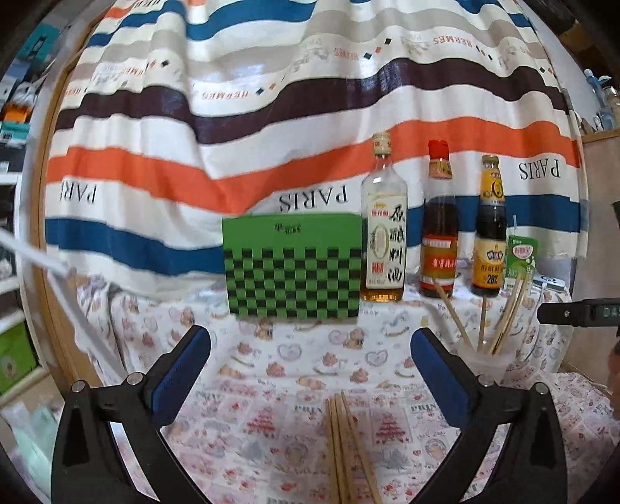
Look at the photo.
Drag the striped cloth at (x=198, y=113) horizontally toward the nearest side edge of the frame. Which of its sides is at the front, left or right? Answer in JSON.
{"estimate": "left"}
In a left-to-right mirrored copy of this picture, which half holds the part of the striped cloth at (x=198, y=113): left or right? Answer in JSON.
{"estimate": "right"}
